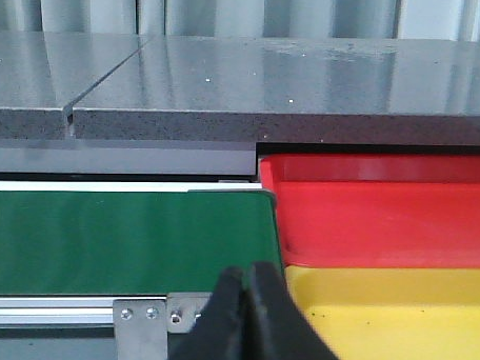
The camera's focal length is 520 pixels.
Operator: The yellow tray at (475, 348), relative to the gripper: left side or right side? Answer in a sentence.
Robot: To reach the yellow tray, the hand has to go right.
Operator: In the camera's picture, would you move the gripper up or down to point at the yellow tray? Answer in a sentence.
Robot: Per the wrist feed, pointing the jaws at the yellow tray needs a move down.
Operator: In gripper-forward terms, how far away is the yellow tray from the tips, in millimeters? Answer in a sentence.
Robot: The yellow tray lies ahead of the gripper tips, along the gripper axis, by 210 millimeters.
